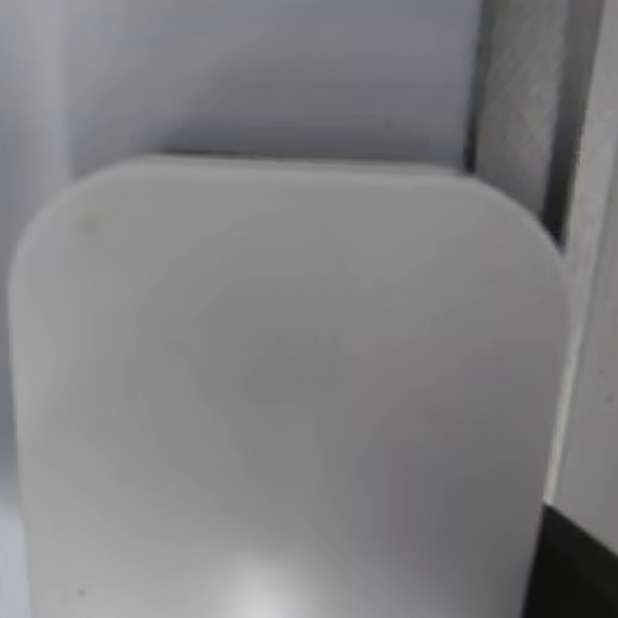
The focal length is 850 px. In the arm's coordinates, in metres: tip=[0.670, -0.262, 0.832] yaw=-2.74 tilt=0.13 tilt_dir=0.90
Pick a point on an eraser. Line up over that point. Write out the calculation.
Eraser: at (284, 467)
Spot straight below the gripper: (235, 560)
Error right in the picture ≈ 0.007 m
Error up in the picture ≈ 0.025 m
Picture right, in the arm's axes = (cos(yaw), sin(yaw)) = (cos(-2.74), sin(-2.74)) = (-0.920, -0.391)
Picture up, in the arm's axes = (-sin(yaw), cos(yaw)) = (0.391, -0.920)
Move = error right * picture right + error up * picture up = 0.007 * (-0.920, -0.391) + 0.025 * (0.391, -0.920) = (0.003, -0.026) m
Target = tip + move = (0.670, -0.262) + (0.003, -0.026) = (0.673, -0.288) m
Length of the move = sqrt(0.003^2 + (-0.026)^2) = 0.026 m
Lined up before moving (within 0.02 m)? 0.026 >= 0.02, so no
